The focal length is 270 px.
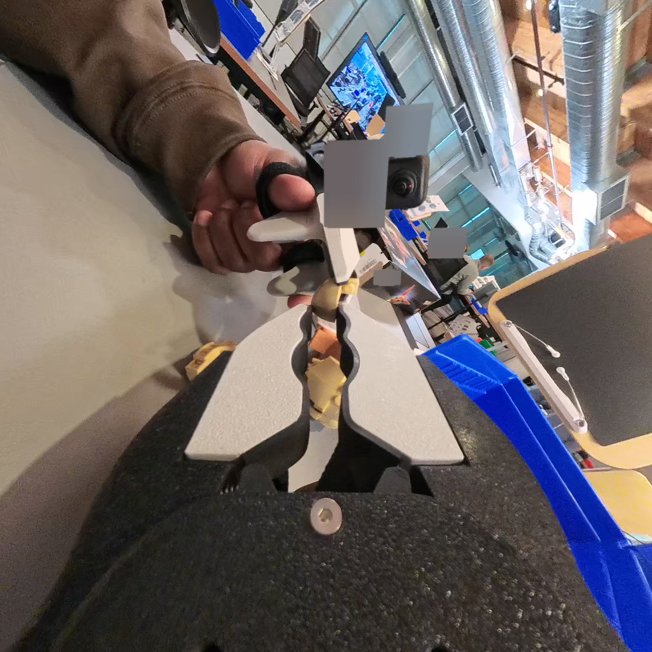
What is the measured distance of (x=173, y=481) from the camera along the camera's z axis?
0.058 m

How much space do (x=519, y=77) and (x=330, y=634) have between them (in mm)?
6617

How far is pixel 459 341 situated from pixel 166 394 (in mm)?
210

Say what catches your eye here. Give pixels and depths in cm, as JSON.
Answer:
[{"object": "brown sleeve", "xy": [169, 106], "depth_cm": 19.4}, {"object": "small yellow studded brick", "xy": [351, 288], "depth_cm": 14.1}]

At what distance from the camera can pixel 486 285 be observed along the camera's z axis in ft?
12.356

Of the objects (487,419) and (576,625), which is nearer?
(576,625)

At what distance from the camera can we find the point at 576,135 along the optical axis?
2.953 meters

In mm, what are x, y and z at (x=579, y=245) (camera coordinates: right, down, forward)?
(4084, -1299, 4407)

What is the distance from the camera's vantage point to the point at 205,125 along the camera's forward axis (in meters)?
0.204

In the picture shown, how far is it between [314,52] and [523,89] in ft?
11.986

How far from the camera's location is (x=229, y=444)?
0.065 m

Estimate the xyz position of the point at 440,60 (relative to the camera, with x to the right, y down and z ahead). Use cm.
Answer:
(208.3, -480.3, 495.7)

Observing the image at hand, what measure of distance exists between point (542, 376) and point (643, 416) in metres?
0.131

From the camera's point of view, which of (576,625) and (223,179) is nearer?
(576,625)

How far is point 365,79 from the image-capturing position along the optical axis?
4872 mm

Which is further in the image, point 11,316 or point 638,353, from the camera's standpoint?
point 638,353

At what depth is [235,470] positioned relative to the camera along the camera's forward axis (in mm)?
62

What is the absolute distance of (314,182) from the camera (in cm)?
17.1
